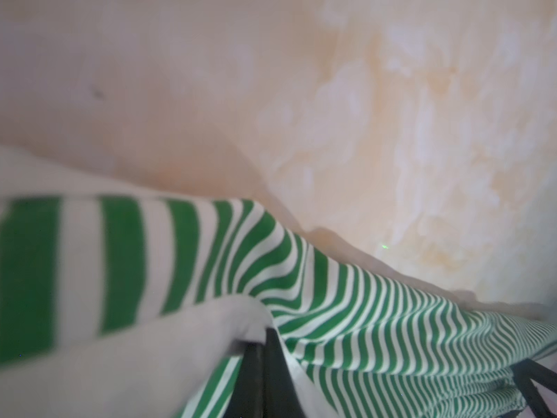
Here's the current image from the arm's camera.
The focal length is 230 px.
Prompt: Is point <298, 88> nearer to the camera than point <520, 186>, or the other way round? Use a full sentence.
Response: Of point <298, 88> and point <520, 186>, the one nearer the lens is point <298, 88>.

Prompt: Work out how far point <292, 115> is from the camera's viewpoint. Use a full sentence.
Response: The estimated depth of point <292, 115> from the camera is 7.9 centimetres.

Prompt: distance camera point <199, 371>
Use a full sentence.
Response: The depth of point <199, 371> is 9.5 centimetres.

Prompt: Need depth of point <311, 92> from the camera. Use a full sentence.
Response: Point <311, 92> has a depth from the camera of 7.8 centimetres.

Prompt: Work out how far point <375, 205> is from the camera's viewpoint. Use a full sentence.
Response: The depth of point <375, 205> is 11.4 centimetres.

Prompt: Tell me the distance from the viewpoint to point <442, 209>. Use a full sentence.
Response: Point <442, 209> sits 13.3 centimetres from the camera.

